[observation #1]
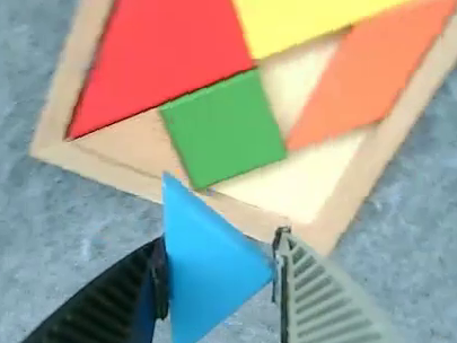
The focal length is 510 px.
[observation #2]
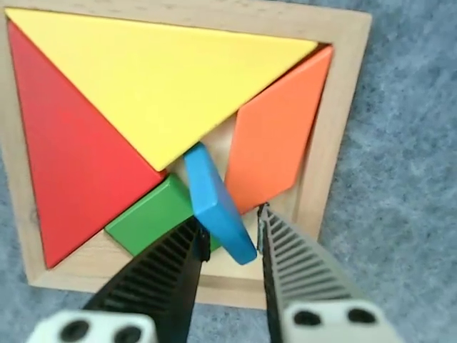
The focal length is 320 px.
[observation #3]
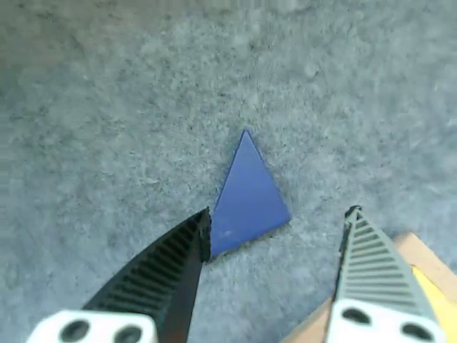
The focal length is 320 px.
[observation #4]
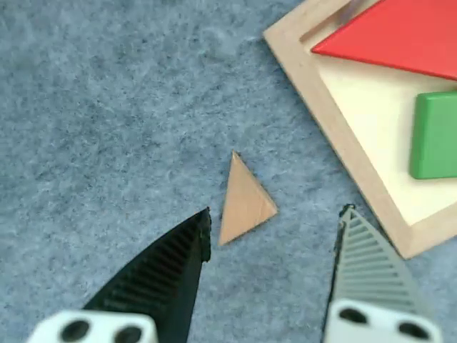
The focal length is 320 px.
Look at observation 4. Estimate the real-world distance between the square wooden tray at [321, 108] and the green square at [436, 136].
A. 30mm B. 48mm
B
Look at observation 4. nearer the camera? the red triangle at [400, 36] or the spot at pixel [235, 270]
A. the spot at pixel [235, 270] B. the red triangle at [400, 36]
B
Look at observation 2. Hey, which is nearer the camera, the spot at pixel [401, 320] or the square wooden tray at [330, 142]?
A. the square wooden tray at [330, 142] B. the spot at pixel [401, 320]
A
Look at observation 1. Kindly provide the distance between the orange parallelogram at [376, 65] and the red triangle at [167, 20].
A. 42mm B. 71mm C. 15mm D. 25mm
B
